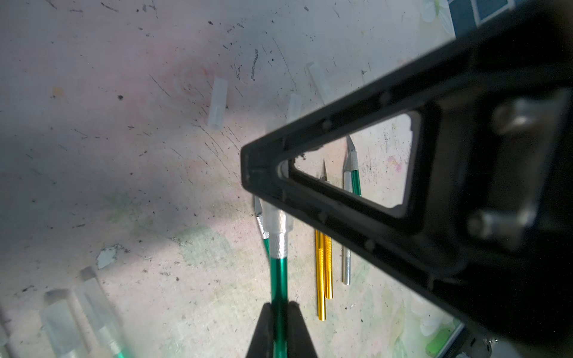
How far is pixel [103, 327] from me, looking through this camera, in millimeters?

133 mm.

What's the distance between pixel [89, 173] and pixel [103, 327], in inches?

3.8 in.

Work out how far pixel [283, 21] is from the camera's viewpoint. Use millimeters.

197 mm.

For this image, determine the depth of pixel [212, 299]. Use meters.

0.163 m.

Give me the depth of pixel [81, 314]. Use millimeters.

128 mm.

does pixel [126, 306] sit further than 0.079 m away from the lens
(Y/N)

Y.

